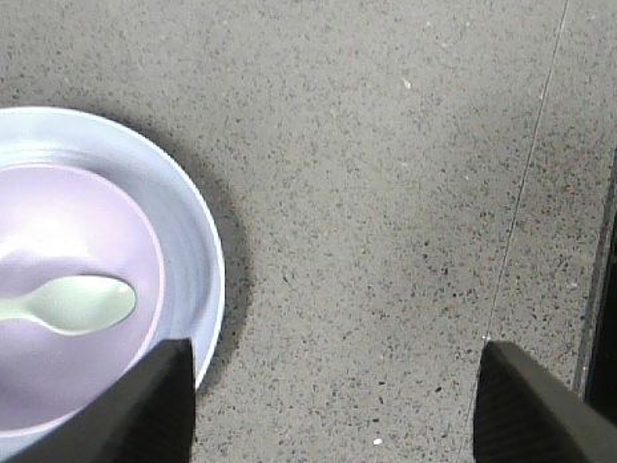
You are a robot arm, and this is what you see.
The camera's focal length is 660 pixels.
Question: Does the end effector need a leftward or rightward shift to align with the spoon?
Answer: Left

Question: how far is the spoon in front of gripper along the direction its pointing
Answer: About 8.5 inches

